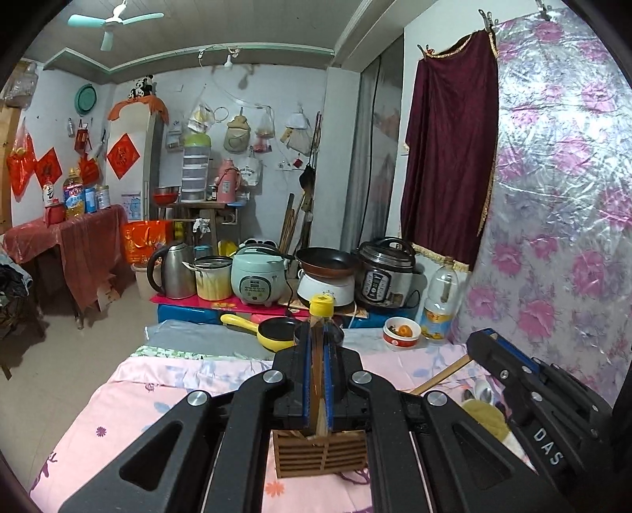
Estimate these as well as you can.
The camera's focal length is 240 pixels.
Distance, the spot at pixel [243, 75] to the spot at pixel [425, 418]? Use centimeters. 271.3 cm.
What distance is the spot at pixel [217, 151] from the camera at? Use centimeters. 200.1 cm.
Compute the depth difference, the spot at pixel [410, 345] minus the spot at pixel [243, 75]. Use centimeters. -110.9 cm.
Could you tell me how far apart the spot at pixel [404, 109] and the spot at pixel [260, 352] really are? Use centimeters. 138.4 cm.
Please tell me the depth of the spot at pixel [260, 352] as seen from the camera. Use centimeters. 63.0 cm.
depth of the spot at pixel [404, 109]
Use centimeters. 109.1 cm.
